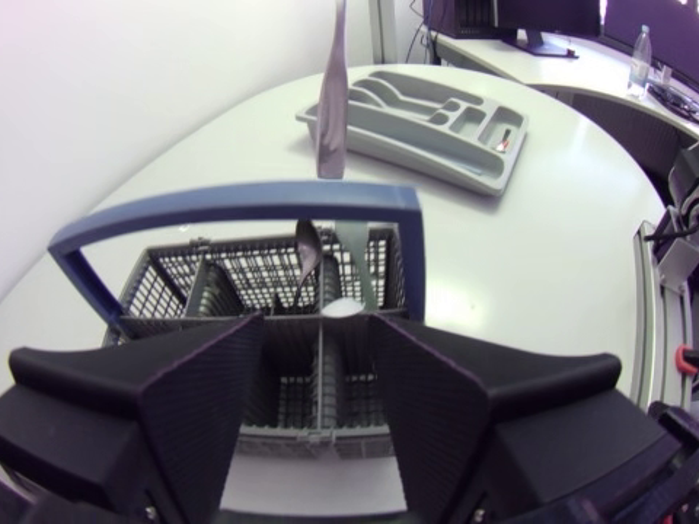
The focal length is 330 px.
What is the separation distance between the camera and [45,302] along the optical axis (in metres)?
0.358

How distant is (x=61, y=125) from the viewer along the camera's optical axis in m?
0.390

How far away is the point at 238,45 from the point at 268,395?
800mm

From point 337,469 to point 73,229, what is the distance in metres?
0.258

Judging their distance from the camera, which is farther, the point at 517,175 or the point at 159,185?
the point at 159,185

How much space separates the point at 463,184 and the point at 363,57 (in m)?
0.982

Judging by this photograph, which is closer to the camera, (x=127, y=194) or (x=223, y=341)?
(x=223, y=341)

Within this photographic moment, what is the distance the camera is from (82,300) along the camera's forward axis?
0.361 m

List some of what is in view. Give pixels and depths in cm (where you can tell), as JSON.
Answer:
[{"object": "organizer", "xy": [447, 139], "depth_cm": 47.7}, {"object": "spoon", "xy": [306, 251]}]

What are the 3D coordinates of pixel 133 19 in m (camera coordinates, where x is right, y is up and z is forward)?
(-0.413, 0.473, 0.409)

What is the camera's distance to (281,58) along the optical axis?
80.8 cm

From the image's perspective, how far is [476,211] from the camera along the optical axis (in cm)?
41.9

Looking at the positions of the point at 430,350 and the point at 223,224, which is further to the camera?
the point at 223,224

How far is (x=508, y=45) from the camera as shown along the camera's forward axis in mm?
1032

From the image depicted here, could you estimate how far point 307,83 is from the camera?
0.773 metres

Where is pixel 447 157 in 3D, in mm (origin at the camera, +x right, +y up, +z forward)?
(160, 163, 494)

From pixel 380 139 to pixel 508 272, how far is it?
258 mm

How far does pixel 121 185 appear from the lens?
560 mm
